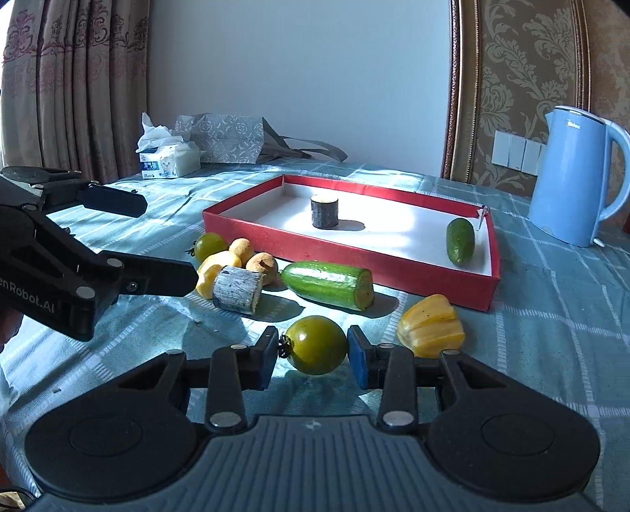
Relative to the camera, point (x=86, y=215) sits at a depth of 16.7 inches.
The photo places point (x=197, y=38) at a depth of 33.2 inches.
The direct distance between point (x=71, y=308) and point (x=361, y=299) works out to 7.3 inches.
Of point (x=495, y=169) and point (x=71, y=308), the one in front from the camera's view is point (x=71, y=308).
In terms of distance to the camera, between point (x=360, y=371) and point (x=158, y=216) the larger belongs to point (x=158, y=216).
